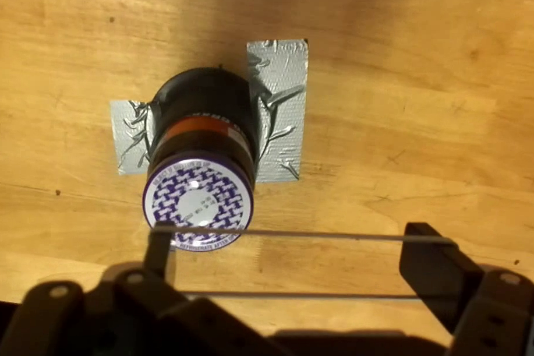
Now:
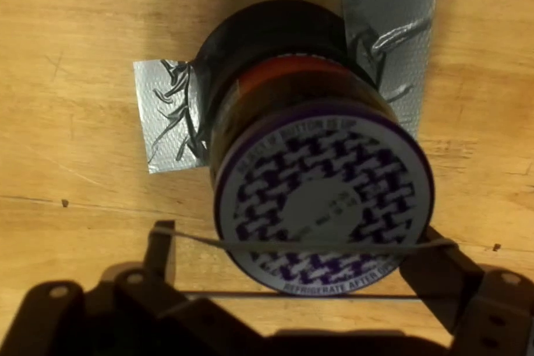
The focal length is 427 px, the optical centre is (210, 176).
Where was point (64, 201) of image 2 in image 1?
[57, 191]
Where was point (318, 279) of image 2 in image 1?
[198, 242]
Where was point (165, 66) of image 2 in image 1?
[131, 104]
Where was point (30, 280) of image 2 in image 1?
[30, 248]
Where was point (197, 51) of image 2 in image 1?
[153, 96]
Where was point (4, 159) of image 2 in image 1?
[16, 159]
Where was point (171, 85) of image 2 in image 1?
[135, 117]
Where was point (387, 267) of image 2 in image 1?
[233, 237]
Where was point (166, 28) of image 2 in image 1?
[133, 80]
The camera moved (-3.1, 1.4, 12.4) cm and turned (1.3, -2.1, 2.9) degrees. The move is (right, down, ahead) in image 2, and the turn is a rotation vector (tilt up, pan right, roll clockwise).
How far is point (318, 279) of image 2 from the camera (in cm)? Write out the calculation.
Match in image 1: (198, 242)
Lens distortion: small
Without the rotation = (198, 242) rotated by (-1.3, 2.1, -2.9) degrees = (217, 252)
Shift in x = 217 − 318 = -101 px
Pixels from centre = 217 − 210 = 7 px
Depth = (focal length × move right − pixels from centre × move ahead) ÷ shift = (427 × (-3.1) − 7 × 12.4) ÷ (-101) = (-1323.7 − 86.8) ÷ (-101) = -1410.5 ÷ (-101) = 14.0 cm
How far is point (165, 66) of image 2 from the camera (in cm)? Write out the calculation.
Match in image 1: (131, 104)
Lens distortion: small
Without the rotation = (131, 104) rotated by (-1.3, 2.1, -2.9) degrees = (144, 118)
Shift in y = 118 − 66 = 52 px
Pixels from centre = 118 − 176 = -58 px
Depth = (focal length × move down − pixels from centre × move ahead) ÷ shift = (427 × 1.4 − (-58) × 12.4) ÷ 52 = (597.8 − (-719.2)) ÷ 52 = 1317 ÷ 52 = 25.3 cm
